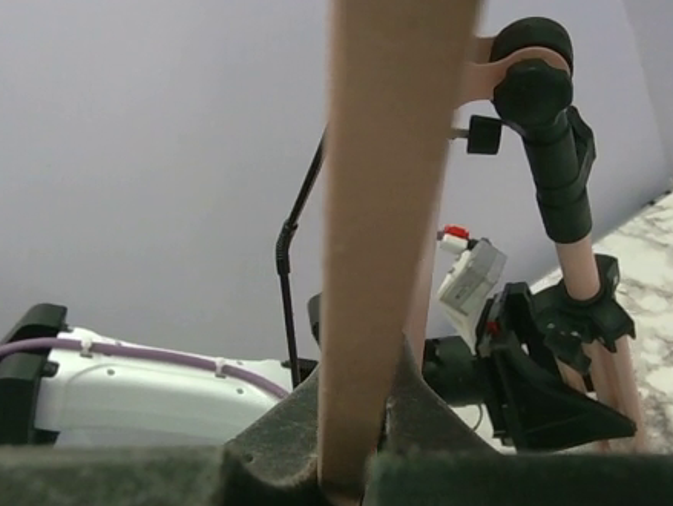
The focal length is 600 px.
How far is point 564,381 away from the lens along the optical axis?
419mm

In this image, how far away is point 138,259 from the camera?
29.55 inches

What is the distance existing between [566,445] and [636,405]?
0.192ft

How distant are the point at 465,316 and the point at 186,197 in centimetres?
42.7

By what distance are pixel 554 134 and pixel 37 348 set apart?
0.370 metres

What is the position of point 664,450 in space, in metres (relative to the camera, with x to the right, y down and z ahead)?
(0.327, 0.197, 0.562)

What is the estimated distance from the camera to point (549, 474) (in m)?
0.031

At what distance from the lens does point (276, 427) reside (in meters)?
0.087

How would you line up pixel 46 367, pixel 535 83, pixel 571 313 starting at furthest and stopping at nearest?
pixel 46 367 > pixel 571 313 > pixel 535 83

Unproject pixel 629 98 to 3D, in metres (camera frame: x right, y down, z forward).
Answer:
(0.417, -0.221, 0.820)

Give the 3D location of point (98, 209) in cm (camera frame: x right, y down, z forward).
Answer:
(-26.9, -4.9, 71.6)

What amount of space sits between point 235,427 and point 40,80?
0.428m

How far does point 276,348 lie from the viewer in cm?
84.3

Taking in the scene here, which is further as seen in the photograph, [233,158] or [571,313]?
[233,158]

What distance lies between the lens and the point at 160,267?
760 millimetres

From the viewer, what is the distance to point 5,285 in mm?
728

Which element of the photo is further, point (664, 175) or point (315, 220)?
point (664, 175)

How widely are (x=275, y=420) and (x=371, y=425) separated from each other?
0.75 inches

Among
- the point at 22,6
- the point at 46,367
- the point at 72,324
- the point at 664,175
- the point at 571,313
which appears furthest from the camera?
the point at 664,175

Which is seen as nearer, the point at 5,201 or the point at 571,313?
the point at 571,313

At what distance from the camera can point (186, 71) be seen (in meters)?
0.678

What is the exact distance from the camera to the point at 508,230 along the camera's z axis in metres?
0.851

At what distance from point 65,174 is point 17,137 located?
0.057 metres
